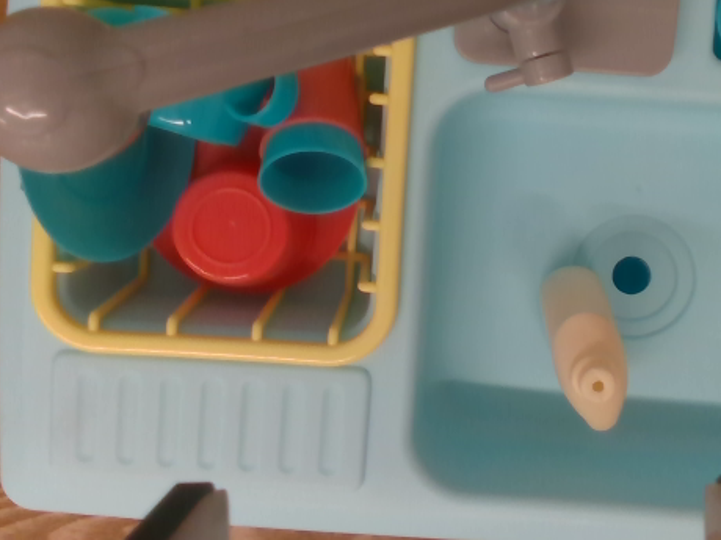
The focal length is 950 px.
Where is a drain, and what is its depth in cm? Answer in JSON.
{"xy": [637, 254], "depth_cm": 45.1}
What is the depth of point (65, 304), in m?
0.383
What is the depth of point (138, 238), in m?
0.392
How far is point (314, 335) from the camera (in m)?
0.388
